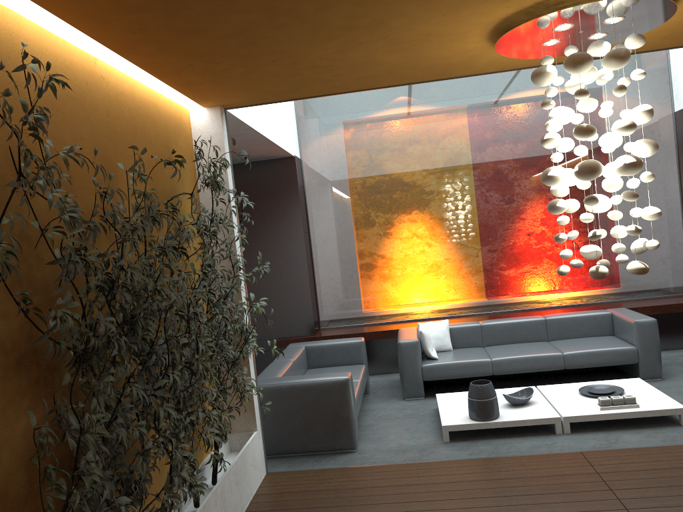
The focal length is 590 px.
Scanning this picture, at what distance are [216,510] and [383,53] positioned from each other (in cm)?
304

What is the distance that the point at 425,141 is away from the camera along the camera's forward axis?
8104mm

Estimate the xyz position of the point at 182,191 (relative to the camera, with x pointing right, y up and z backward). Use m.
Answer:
(-1.17, 0.48, -4.34)

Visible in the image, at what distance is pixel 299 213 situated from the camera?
784 centimetres

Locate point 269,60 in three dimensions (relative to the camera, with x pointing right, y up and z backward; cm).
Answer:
(-44, 121, -365)

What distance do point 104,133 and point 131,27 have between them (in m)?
0.64

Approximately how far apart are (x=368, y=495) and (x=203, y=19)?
10.8ft

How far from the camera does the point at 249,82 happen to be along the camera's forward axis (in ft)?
13.4

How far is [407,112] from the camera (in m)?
8.11

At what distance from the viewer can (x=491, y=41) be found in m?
3.76

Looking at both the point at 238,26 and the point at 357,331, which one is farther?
the point at 357,331

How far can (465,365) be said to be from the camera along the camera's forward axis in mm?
6414

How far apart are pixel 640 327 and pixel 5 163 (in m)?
6.01

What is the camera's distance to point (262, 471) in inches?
187

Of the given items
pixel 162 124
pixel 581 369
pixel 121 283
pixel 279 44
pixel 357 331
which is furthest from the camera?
pixel 357 331

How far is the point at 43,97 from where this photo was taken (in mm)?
2718

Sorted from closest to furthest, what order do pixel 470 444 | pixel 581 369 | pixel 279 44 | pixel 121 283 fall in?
pixel 121 283, pixel 279 44, pixel 470 444, pixel 581 369

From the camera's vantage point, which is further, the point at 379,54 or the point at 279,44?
the point at 379,54

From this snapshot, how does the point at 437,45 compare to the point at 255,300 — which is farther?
the point at 255,300

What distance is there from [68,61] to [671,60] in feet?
24.7

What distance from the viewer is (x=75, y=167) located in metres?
2.93

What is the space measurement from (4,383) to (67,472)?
0.48 metres

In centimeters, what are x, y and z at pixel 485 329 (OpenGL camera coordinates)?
(171, -88, -705)
